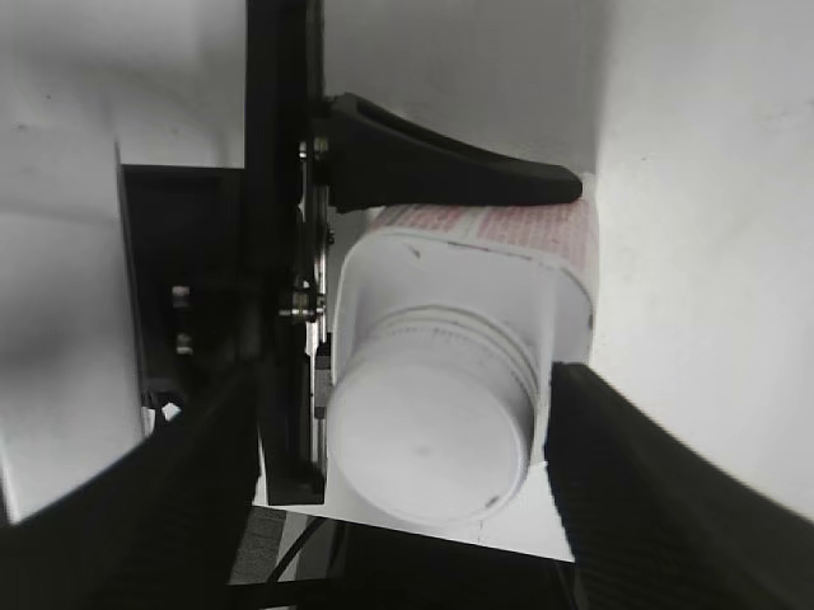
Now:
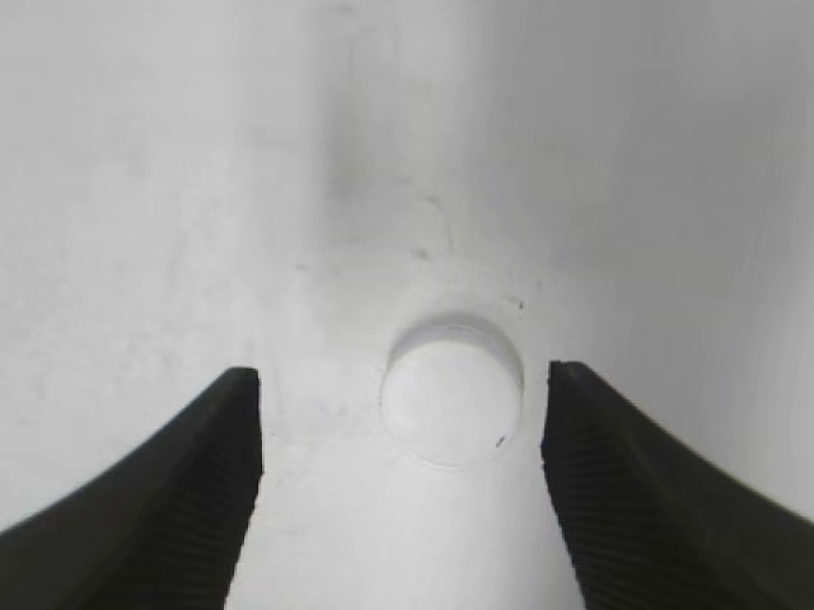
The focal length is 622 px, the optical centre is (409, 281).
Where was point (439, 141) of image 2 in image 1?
out of view
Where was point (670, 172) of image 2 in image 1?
out of view
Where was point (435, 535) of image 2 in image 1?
out of view
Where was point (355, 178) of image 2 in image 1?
out of view
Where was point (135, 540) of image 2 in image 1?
on the gripper
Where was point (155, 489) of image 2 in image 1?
on the gripper
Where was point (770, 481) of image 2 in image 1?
out of view
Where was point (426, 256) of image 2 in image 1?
out of view
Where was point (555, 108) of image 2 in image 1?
out of view
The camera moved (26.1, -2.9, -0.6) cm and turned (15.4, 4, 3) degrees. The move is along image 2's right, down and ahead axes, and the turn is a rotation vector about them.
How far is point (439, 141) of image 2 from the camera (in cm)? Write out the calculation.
In image 1: out of view, so can't triangulate
Estimated depth ≈ 16.4 cm
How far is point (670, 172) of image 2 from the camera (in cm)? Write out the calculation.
In image 1: out of view, so can't triangulate
Estimated depth ≈ 15.9 cm
